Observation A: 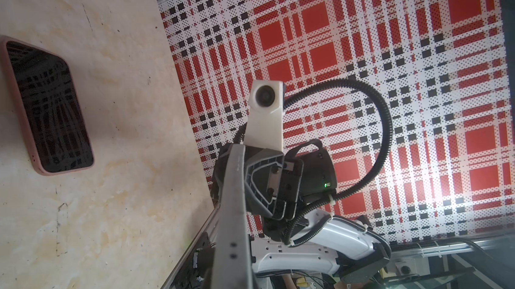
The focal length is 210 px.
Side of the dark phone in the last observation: left.
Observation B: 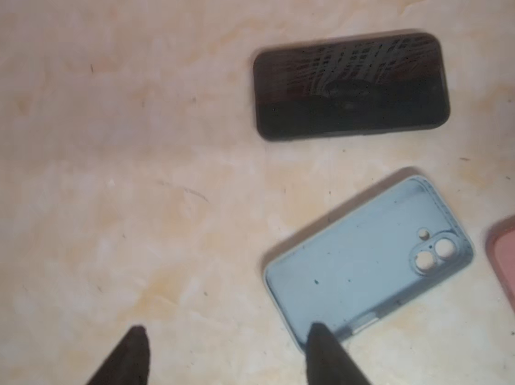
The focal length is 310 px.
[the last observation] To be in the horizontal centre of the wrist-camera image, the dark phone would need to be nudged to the left.
